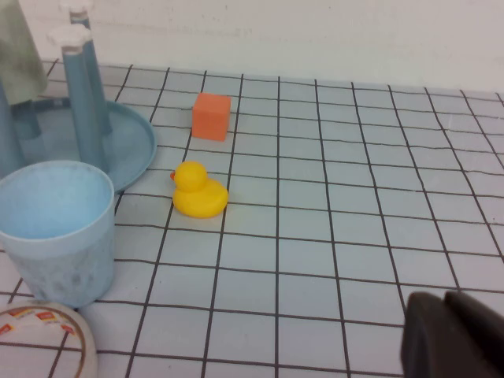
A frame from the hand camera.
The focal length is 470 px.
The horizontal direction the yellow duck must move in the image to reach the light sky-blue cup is left.
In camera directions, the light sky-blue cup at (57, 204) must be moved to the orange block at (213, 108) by 0.10 meters to the right, 0.09 meters up and 0.11 meters forward.
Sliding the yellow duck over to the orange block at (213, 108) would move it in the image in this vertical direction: up.
